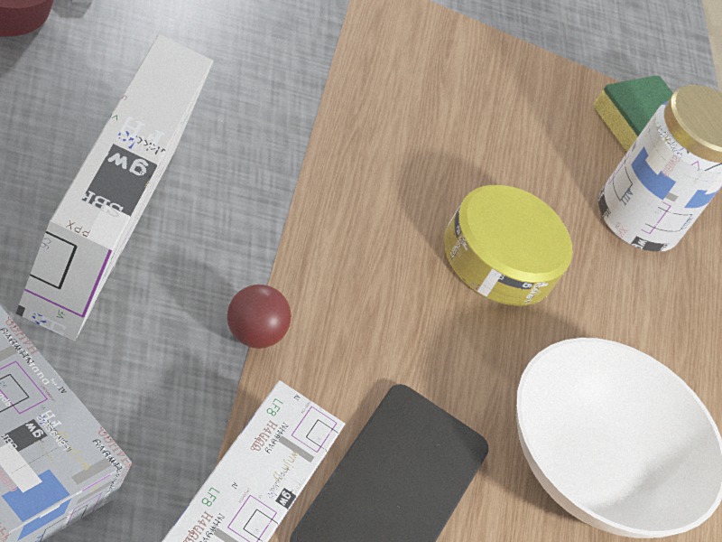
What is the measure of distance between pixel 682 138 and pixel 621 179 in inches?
2.73

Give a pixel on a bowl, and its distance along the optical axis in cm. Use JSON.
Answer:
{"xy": [618, 439], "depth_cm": 117.1}

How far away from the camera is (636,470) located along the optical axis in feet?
3.807

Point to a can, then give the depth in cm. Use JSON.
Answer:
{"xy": [507, 245], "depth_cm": 120.2}

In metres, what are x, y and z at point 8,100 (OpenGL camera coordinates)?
(-0.231, 0.112, -1.168)

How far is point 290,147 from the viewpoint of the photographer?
1.236 meters

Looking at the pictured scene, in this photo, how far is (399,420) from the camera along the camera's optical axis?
1108 mm

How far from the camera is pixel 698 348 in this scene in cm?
126.0

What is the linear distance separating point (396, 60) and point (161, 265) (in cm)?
30.1

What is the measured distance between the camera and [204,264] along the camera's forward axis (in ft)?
3.744

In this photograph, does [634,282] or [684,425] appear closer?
[684,425]

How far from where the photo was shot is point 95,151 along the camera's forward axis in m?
1.043

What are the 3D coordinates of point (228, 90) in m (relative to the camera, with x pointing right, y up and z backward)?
(-0.093, 0.126, -1.250)

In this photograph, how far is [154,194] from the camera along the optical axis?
45.79 inches

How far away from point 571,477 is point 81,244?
352 millimetres

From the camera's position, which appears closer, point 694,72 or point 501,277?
point 501,277

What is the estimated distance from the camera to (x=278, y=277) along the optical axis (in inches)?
45.53

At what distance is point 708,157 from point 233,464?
426mm

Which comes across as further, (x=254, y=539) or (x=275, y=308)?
(x=275, y=308)
